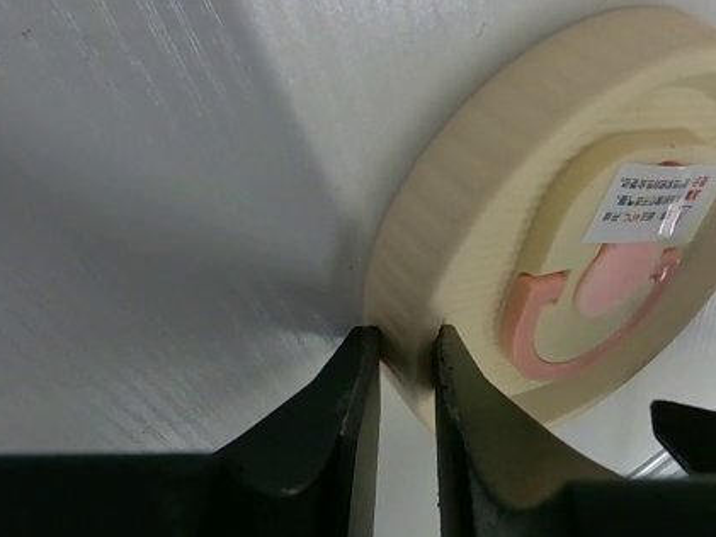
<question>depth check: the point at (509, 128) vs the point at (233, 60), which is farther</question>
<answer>the point at (509, 128)</answer>
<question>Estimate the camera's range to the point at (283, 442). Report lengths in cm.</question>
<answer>about 8.4cm</answer>
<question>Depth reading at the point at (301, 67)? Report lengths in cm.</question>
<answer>about 10.5cm</answer>
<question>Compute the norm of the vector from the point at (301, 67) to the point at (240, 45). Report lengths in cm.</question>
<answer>about 1.1cm</answer>
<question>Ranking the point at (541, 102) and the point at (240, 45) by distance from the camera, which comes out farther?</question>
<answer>the point at (541, 102)</answer>
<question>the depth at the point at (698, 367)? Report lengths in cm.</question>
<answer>about 28.5cm</answer>
